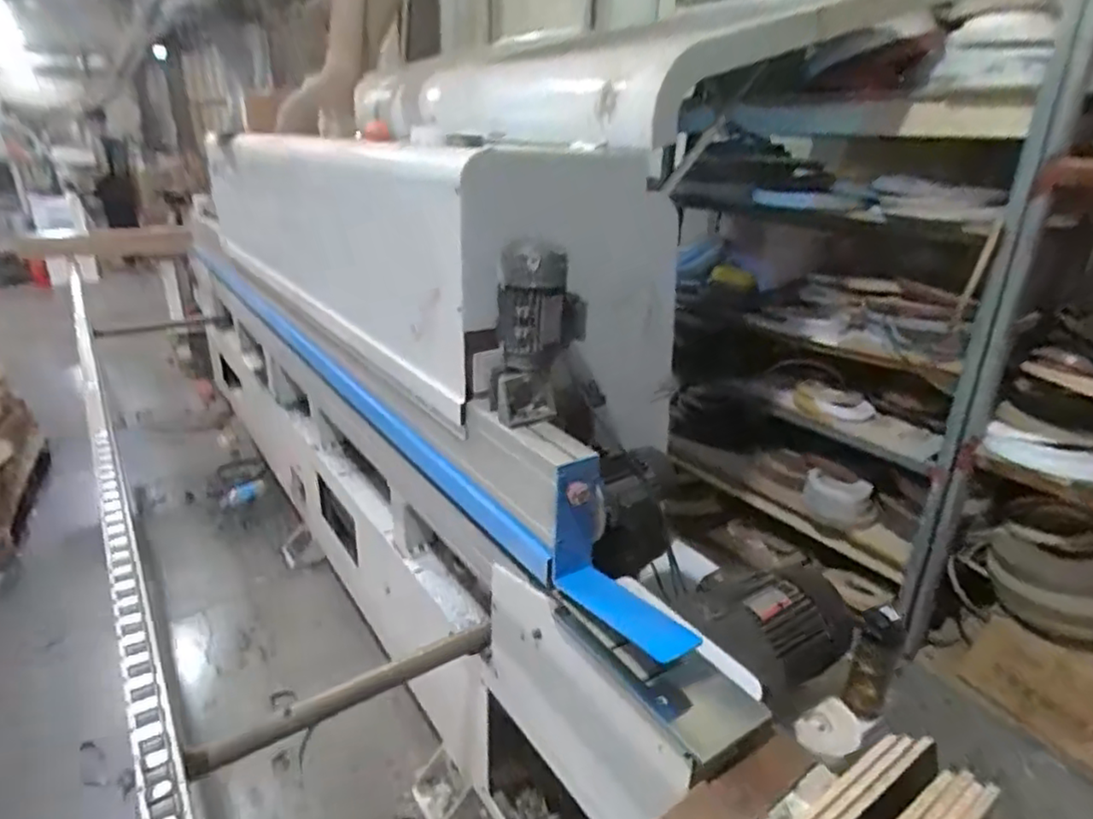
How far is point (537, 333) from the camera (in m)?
1.034
